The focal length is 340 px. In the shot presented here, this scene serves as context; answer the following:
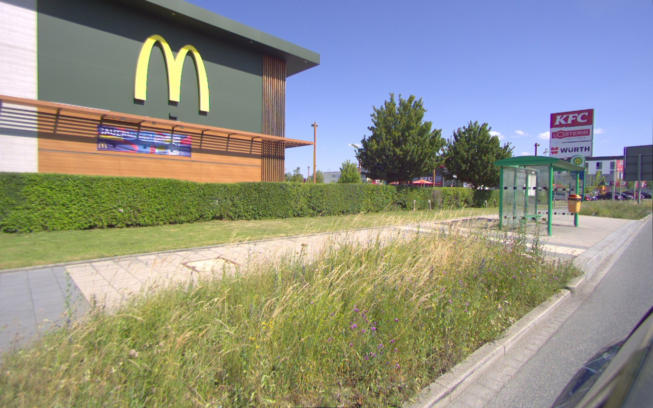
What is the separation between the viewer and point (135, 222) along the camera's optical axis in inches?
390

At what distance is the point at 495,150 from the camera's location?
25135 mm

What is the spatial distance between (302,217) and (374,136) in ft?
30.1

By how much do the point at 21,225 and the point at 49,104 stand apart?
6.23 m

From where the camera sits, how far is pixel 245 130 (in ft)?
61.8

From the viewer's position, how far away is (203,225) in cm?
1051

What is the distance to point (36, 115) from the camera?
12.9 meters

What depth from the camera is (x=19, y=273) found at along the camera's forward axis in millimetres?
5043

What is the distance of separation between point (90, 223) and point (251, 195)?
4936 millimetres

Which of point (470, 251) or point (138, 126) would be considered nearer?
point (470, 251)

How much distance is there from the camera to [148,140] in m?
15.5

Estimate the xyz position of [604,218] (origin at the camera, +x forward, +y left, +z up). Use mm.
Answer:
(17474, -14638, -930)

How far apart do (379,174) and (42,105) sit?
50.2 ft

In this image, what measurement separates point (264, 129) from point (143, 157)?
22.1 ft

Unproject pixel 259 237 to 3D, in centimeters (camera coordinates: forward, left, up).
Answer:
(847, 157, -90)

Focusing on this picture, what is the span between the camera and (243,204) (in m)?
12.2

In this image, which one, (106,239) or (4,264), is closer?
(4,264)

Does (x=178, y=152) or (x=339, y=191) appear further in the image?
(x=178, y=152)

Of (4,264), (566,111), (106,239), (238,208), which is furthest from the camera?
(566,111)

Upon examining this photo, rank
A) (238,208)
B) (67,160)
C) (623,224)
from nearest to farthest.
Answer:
(238,208) → (67,160) → (623,224)

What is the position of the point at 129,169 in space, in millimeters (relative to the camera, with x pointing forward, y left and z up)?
(15035, 8571, 1291)

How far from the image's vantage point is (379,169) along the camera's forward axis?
18.8 metres

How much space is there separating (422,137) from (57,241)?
16030mm
